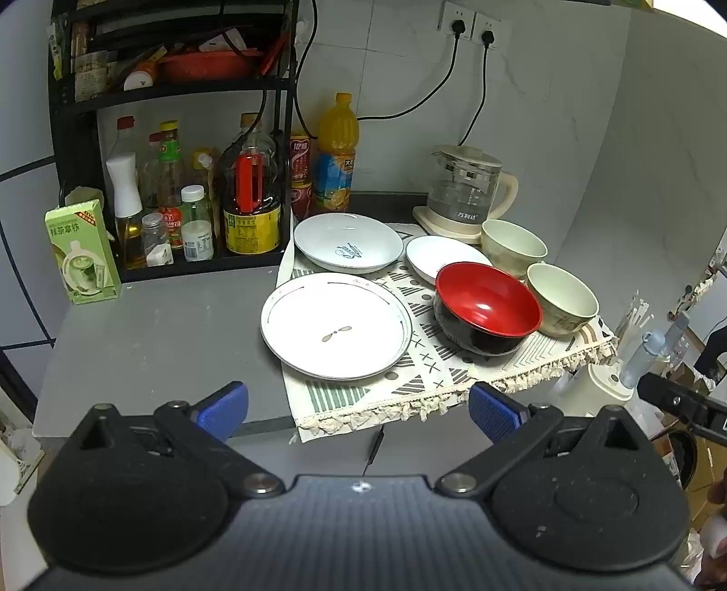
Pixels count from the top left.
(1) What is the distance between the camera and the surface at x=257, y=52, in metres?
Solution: 0.378 m
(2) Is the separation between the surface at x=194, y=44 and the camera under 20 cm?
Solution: no
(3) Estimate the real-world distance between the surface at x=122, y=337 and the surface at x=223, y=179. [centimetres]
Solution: 29.5 cm
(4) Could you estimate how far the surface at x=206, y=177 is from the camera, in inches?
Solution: 18.9 in
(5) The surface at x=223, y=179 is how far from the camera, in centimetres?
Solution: 49.8 cm
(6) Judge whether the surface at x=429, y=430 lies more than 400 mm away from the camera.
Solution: yes
